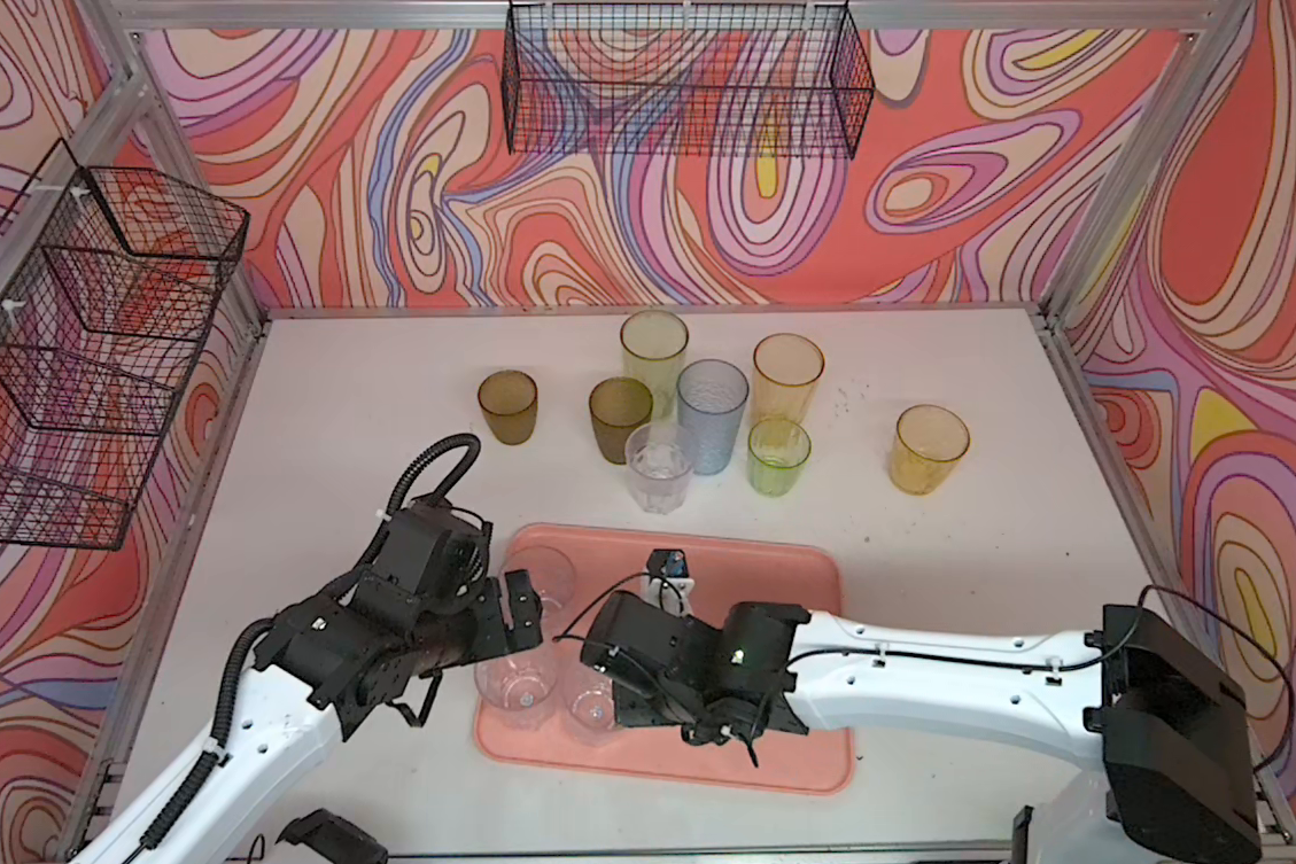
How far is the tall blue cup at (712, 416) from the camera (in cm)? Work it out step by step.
Opposite edges: (712, 356), (712, 475)
True size ≈ 15.0 cm
Size in the image = 475 − 356 = 119 px
Focal length ≈ 840 px
Distance from the camera = focal length × true size / size in the image = 840 × 15.0 / 119 = 105.9 cm
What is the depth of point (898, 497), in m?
1.041
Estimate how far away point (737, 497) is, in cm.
104.2
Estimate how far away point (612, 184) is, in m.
1.117
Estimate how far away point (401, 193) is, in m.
1.118
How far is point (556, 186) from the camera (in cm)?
111.1
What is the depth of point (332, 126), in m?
1.040
